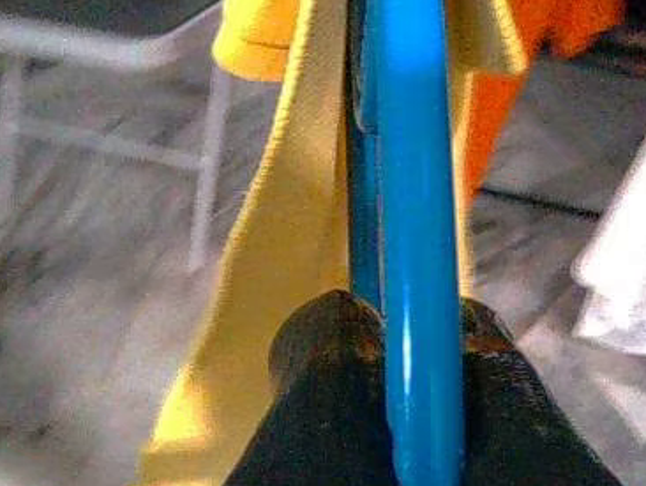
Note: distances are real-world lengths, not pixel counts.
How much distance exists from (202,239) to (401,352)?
115.7cm

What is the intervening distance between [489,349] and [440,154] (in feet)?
0.073

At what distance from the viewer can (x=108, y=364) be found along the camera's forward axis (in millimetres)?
1040

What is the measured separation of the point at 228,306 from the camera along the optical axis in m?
0.123

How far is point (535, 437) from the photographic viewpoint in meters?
0.064

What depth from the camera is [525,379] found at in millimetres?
74

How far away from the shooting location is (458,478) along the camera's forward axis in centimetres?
6.2

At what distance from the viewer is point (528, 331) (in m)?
1.107

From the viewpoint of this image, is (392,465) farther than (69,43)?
No

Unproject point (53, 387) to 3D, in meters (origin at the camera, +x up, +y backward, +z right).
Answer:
(-0.206, -1.007, -0.380)

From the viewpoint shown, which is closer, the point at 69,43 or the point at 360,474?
the point at 360,474

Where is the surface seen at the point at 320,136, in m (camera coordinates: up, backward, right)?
(0.017, -0.116, 0.000)

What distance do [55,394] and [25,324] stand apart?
16.2 centimetres

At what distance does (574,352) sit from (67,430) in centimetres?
74.3

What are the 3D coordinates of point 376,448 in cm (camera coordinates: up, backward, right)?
(-1.8, -6.3, 0.5)

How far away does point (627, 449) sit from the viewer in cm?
93.4

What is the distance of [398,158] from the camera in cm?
7.7

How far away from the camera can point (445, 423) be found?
6.3cm

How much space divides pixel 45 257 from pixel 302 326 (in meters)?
1.233

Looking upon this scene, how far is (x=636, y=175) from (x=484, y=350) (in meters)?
0.767
